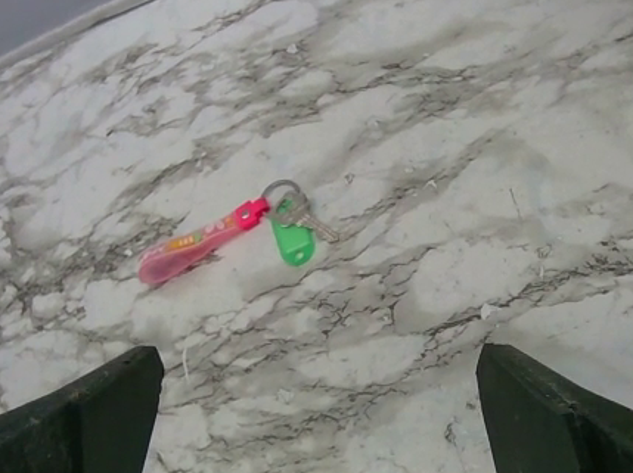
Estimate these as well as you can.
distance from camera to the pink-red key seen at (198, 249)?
40.0 cm.
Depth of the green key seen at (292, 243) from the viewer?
37.3 cm.
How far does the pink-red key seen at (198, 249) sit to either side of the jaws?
Left by 9.1 cm.
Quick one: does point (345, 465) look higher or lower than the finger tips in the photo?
Lower.
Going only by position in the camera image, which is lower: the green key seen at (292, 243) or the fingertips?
The fingertips.
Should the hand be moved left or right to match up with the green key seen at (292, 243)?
Left.
